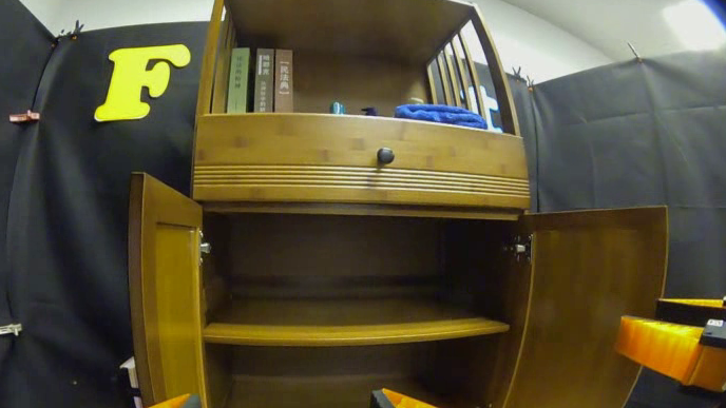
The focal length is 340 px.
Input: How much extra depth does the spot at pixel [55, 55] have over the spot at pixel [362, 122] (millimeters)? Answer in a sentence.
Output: Along the optical axis, the spot at pixel [55, 55] lies beyond the spot at pixel [362, 122] by 187 millimetres.
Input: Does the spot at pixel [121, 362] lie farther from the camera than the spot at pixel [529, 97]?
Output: no
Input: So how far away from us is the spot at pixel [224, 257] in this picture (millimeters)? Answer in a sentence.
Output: From where the picture was taken, the spot at pixel [224, 257] is about 684 millimetres away.
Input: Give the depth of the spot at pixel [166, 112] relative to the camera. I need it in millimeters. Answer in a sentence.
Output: The camera sees the spot at pixel [166, 112] at a depth of 840 millimetres.
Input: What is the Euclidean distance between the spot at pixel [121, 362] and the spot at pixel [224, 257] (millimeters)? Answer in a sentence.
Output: Measured point to point, the spot at pixel [121, 362] and the spot at pixel [224, 257] are 580 millimetres apart.
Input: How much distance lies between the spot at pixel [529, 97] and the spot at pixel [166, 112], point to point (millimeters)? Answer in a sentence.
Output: The spot at pixel [529, 97] and the spot at pixel [166, 112] are 1431 millimetres apart.
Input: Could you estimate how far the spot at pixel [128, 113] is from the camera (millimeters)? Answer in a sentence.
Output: The spot at pixel [128, 113] sits 798 millimetres from the camera.
